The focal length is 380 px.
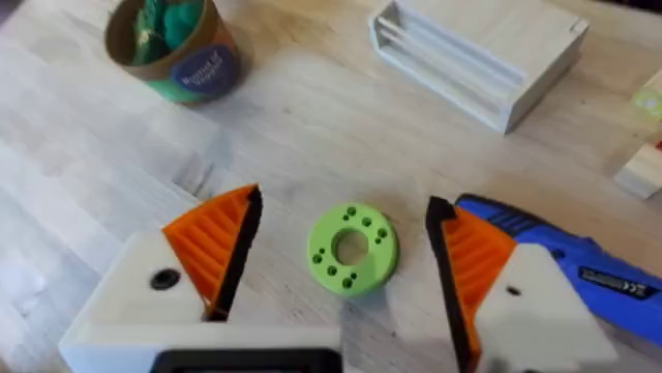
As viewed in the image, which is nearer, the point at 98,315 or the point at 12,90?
the point at 98,315

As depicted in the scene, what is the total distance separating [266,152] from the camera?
1.490ft

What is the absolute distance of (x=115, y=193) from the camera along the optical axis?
0.49 m

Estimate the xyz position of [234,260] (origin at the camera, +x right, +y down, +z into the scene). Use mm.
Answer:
(-45, 35, 168)

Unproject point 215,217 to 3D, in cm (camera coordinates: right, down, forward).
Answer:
(-5.6, 1.7, 17.7)

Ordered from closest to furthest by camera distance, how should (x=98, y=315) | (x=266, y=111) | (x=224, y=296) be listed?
(x=98, y=315) → (x=224, y=296) → (x=266, y=111)

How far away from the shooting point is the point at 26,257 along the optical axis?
0.49m

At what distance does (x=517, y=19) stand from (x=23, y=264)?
0.65 metres

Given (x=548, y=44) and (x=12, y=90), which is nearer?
(x=548, y=44)

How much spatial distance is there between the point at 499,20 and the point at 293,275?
329mm

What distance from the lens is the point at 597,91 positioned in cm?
37.8

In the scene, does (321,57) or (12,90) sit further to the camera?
(12,90)

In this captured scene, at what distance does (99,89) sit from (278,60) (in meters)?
0.29

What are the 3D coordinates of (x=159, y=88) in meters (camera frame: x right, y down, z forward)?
(-0.210, -0.110, 0.452)

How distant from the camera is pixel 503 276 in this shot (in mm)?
154

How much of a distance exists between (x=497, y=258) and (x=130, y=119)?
0.53m

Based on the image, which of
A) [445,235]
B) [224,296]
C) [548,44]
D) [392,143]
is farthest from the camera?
[392,143]

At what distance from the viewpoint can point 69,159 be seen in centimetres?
53.6

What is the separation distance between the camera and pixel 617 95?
37.1 centimetres

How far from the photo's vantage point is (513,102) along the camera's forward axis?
13.33 inches

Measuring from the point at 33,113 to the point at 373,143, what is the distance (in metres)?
0.55

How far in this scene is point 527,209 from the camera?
0.36 metres

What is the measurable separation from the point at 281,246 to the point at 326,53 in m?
0.25
